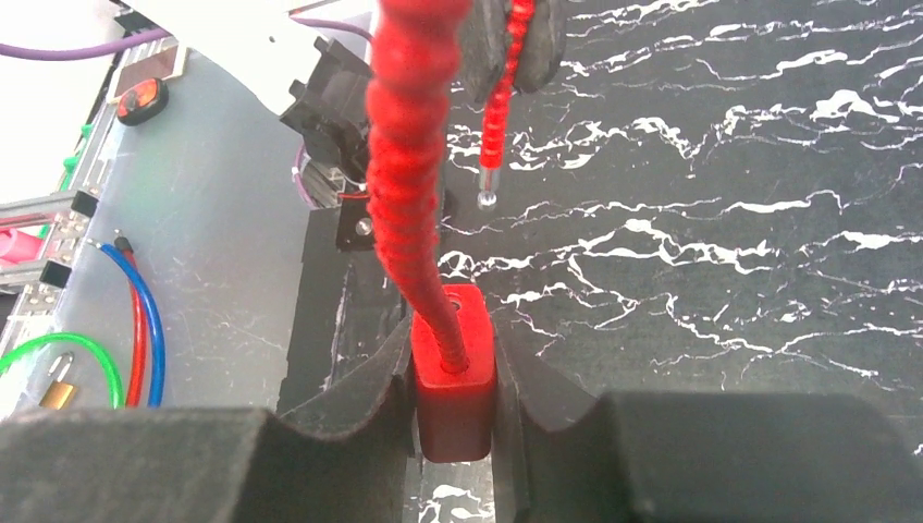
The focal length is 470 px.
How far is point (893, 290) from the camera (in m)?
0.331
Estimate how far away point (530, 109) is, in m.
0.494
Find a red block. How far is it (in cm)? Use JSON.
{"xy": [456, 400], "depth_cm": 10.1}
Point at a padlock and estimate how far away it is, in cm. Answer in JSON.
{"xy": [59, 394], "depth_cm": 54.1}
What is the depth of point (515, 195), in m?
0.460
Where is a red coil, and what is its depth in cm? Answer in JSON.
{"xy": [415, 46], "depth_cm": 4.1}
